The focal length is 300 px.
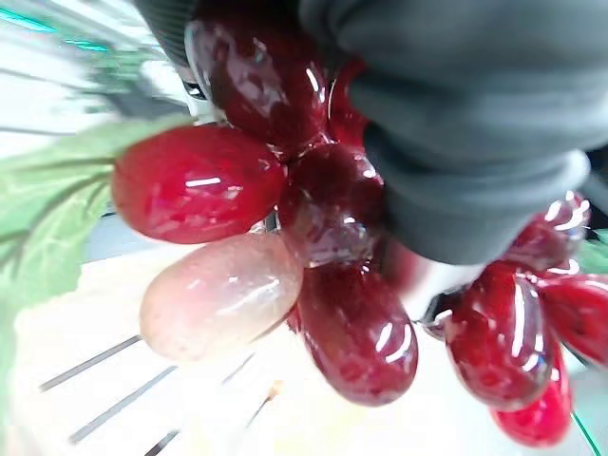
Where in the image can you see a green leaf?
[43, 218]

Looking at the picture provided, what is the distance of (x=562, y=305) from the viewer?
10.4cm

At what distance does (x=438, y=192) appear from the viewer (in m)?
0.073

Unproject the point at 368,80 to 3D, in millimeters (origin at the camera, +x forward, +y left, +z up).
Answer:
(70, -14, 39)

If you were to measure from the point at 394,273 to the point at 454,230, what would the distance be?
0.025 meters

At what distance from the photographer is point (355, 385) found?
0.099 m

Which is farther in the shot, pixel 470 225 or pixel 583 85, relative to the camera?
pixel 470 225

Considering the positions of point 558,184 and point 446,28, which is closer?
point 446,28

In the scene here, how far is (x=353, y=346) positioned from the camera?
91 mm

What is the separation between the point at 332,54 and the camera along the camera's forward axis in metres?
0.097

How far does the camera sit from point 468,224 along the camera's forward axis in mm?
79

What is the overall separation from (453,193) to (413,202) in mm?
13

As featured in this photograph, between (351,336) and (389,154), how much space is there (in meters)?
0.055

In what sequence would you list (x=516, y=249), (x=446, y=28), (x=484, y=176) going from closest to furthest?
1. (x=446, y=28)
2. (x=484, y=176)
3. (x=516, y=249)

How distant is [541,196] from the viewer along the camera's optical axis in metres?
0.071

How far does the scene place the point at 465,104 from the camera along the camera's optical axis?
0.187 ft

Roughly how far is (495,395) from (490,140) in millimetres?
88

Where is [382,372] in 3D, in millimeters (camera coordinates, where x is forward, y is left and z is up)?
(92, -22, -40)
